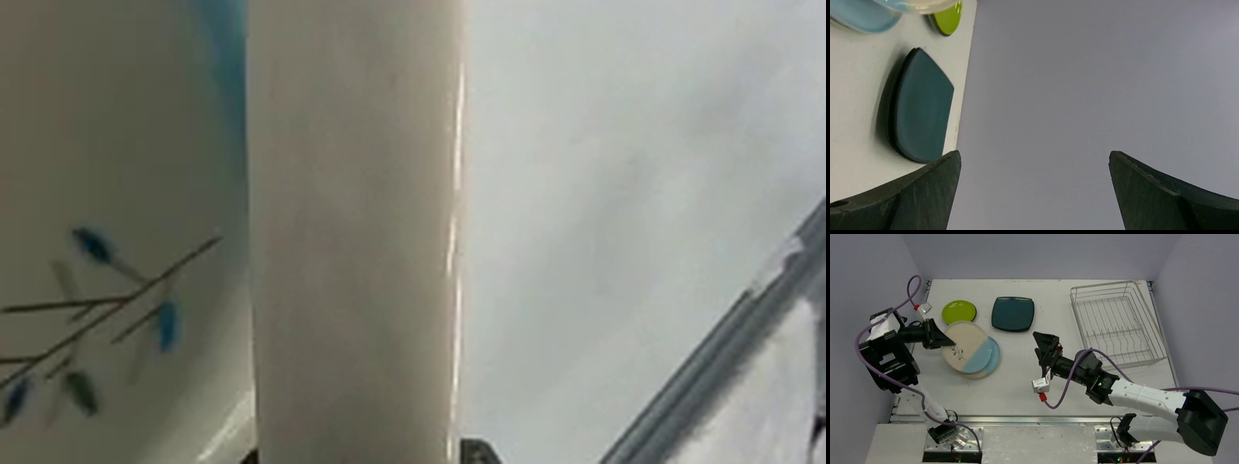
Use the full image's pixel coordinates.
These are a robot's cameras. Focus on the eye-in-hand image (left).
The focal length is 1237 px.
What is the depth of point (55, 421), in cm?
28.2
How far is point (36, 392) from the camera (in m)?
0.276
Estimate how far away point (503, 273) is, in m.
0.439
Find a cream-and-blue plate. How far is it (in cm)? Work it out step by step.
Pixel: (351, 33)
Opposite edges: (250, 203), (458, 203)
Size in pixels = 458 - 250 = 208 px
Actual size ≈ 1.5 cm
Distance = focal length · actual size / size in pixels = 1237 · 1.5 / 208 = 8.9 cm
